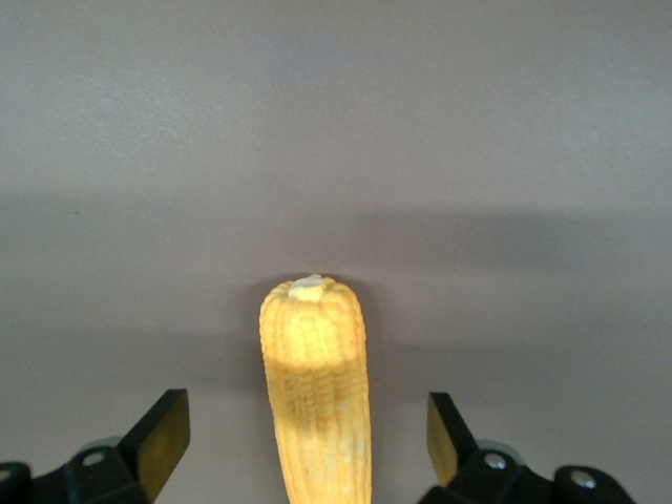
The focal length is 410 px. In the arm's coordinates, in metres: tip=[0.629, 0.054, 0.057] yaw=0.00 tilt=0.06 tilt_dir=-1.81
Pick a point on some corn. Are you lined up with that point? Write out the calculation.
Corn: at (311, 320)
Where the gripper would land: (314, 380)
Offset right in the picture ≈ 0.000 m
Offset up in the picture ≈ 0.028 m
Picture right, in the arm's axes = (cos(yaw), sin(yaw)) = (cos(0.00), sin(0.00)) = (1.000, 0.000)
Picture up, in the arm's axes = (-sin(yaw), cos(yaw)) = (0.000, 1.000)
Move = offset right × picture right + offset up × picture up = 0.000 × (1.000, 0.000) + 0.028 × (0.000, 1.000) = (0.000, 0.028) m
New position = tip + move = (0.629, 0.054) + (0.000, 0.028) = (0.629, 0.082) m
Length of the move = √(0.000² + 0.028²) = 0.028 m
Lined up (within 0.02 m)? 0.028 ≥ 0.02, so no
